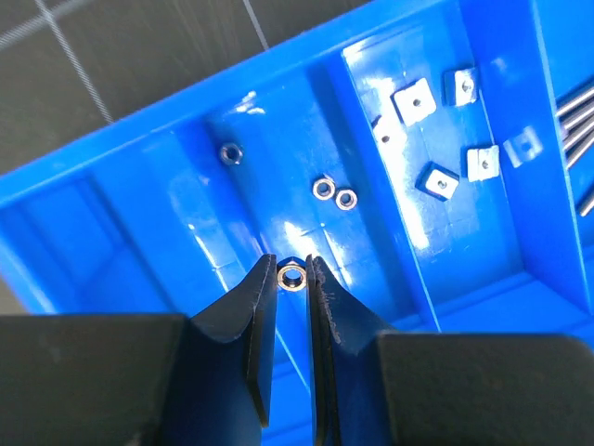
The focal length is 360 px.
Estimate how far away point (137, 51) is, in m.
0.21
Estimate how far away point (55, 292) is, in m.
0.17
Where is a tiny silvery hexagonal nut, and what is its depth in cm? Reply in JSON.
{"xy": [290, 268], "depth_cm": 14.4}
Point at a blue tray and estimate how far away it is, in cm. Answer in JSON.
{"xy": [128, 220], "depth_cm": 23.3}
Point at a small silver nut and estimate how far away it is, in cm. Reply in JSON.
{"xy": [325, 188], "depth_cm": 23.1}
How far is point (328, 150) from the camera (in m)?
0.22
